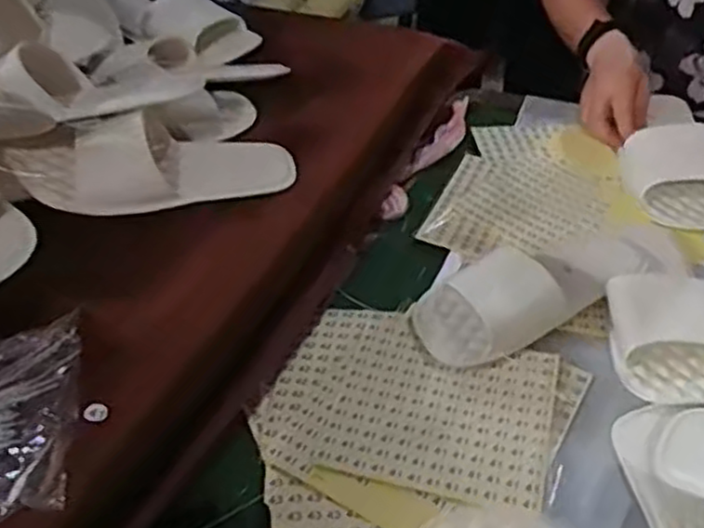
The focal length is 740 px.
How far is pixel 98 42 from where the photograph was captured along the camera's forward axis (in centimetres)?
73.8

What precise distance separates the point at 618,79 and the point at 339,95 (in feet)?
1.109

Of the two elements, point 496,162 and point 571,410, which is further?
point 496,162

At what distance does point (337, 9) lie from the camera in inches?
56.43

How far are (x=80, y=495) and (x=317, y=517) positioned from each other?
0.542 ft

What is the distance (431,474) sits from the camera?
540 mm

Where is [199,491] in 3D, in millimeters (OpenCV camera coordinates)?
(-111, 165, 536)

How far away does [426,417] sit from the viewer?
1.900ft

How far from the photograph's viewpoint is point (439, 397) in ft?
1.953

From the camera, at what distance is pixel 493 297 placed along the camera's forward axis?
617 millimetres

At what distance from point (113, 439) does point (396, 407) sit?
0.219 metres

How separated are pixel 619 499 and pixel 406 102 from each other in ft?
1.496

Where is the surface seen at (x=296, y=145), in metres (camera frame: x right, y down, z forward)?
(-0.054, -0.115, 0.716)

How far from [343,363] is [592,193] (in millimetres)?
358

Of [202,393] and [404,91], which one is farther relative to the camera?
[404,91]

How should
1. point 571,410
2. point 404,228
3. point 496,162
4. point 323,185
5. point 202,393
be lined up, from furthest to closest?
point 496,162, point 404,228, point 323,185, point 571,410, point 202,393

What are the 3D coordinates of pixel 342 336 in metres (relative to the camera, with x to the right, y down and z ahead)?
(-0.008, 0.064, 0.653)

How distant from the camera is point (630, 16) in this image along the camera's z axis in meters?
1.071

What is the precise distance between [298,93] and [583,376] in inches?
15.91

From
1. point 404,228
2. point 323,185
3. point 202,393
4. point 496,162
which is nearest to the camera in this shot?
point 202,393

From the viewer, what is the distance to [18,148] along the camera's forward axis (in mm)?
626

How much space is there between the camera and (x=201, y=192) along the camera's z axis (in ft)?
2.055

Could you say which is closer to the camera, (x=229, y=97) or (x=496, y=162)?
(x=229, y=97)
